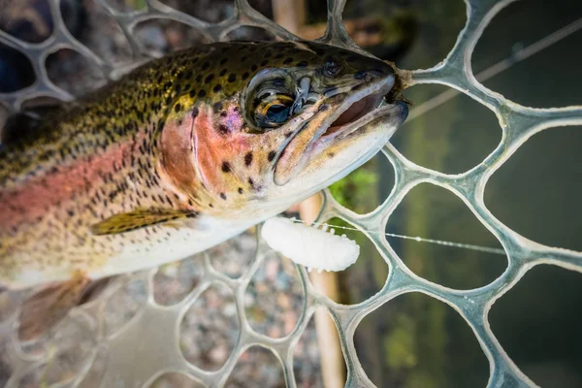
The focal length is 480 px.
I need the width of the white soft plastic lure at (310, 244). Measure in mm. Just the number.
12
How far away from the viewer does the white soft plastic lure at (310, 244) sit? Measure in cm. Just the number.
14.4
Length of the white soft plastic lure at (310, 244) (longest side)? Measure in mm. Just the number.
30
